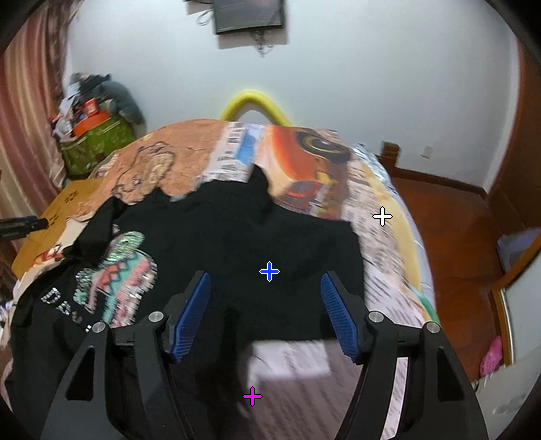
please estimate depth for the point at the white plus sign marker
In camera coordinates, the point at the white plus sign marker has a depth of 29 cm.
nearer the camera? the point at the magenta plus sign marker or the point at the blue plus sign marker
Between the point at the magenta plus sign marker and the point at the blue plus sign marker, the one closer to the camera is the point at the magenta plus sign marker.
